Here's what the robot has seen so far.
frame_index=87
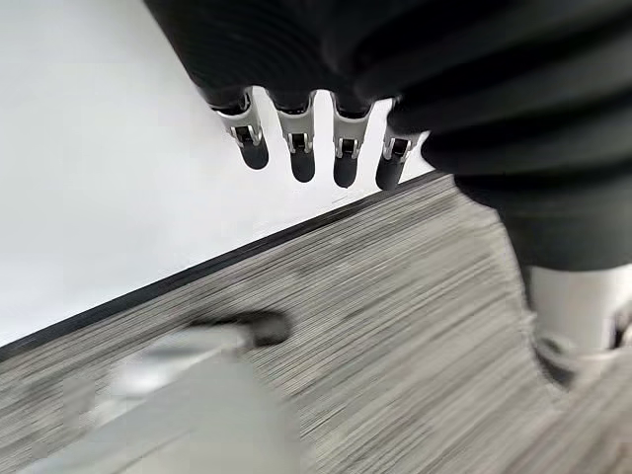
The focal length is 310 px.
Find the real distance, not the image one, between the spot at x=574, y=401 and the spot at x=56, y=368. 111.4 centimetres
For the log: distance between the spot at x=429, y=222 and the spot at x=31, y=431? 83.5 centimetres
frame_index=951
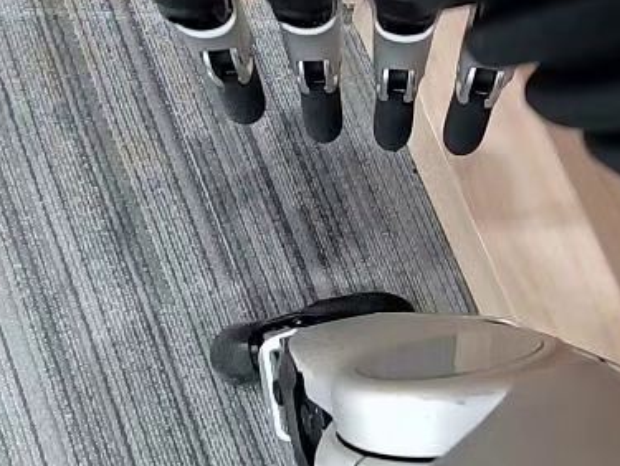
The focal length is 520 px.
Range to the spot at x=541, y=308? 41.6 centimetres
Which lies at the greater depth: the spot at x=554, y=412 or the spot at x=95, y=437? The spot at x=95, y=437
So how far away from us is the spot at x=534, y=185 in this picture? 44.0 centimetres
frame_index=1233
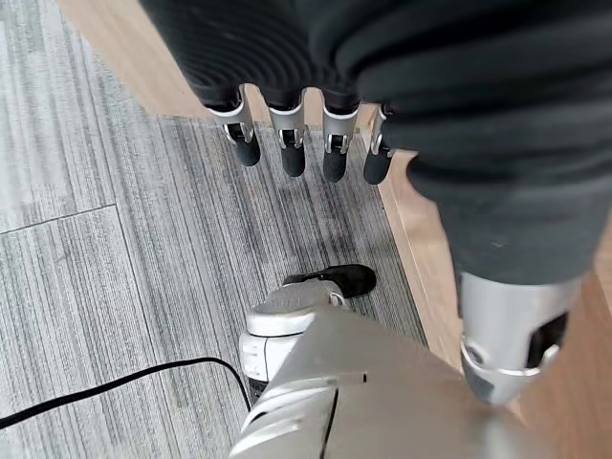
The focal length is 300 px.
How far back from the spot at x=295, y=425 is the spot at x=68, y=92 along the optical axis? 51.3 centimetres
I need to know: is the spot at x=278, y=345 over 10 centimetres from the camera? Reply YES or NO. YES
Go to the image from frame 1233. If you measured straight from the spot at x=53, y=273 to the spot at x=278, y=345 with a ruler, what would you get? 54.9 centimetres
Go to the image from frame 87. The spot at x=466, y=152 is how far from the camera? 7.2 centimetres
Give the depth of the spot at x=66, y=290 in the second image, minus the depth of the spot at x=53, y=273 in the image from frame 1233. -9.6 centimetres
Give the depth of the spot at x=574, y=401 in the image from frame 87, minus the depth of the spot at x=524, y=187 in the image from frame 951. 34.4 centimetres
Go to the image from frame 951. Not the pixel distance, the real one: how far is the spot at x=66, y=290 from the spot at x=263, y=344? 17.9 centimetres
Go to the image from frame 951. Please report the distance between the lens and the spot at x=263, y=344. 43.2 centimetres
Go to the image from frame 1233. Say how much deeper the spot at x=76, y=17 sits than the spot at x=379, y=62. 29.1 centimetres
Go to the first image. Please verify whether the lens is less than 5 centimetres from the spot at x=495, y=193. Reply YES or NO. NO
